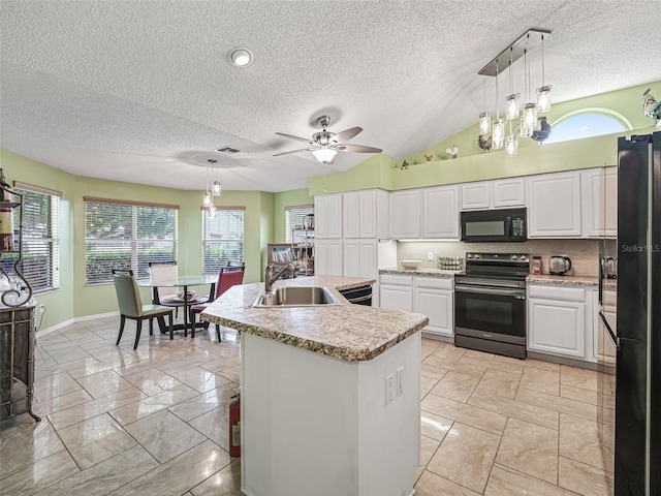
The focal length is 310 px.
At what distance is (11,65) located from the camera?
2207 millimetres

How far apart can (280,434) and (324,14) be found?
271cm

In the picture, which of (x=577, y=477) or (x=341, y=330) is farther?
(x=577, y=477)

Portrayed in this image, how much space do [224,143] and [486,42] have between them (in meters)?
3.00

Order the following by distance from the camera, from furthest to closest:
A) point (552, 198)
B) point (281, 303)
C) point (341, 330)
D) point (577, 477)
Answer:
1. point (552, 198)
2. point (281, 303)
3. point (577, 477)
4. point (341, 330)

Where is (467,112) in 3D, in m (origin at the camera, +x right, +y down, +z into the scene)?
(1.88, -1.86, 4.21)

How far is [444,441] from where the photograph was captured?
2.07m

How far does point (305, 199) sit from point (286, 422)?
5525 mm

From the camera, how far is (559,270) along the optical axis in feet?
12.1

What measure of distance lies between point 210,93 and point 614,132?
437 centimetres

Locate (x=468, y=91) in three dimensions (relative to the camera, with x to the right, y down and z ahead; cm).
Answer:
(167, -190, 372)

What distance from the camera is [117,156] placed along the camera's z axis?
13.8ft

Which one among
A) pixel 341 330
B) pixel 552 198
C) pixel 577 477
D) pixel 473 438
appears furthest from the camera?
pixel 552 198

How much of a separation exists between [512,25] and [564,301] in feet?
9.02

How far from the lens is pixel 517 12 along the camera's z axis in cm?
250

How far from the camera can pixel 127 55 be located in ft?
7.49

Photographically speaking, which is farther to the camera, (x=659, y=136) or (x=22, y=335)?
(x=22, y=335)

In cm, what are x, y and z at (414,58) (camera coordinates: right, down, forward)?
(79, -178, 288)

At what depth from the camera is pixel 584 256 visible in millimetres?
3715

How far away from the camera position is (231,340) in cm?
427

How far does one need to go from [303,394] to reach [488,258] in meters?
3.52

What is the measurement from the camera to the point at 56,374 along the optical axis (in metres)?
3.12

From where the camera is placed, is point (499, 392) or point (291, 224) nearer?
point (499, 392)
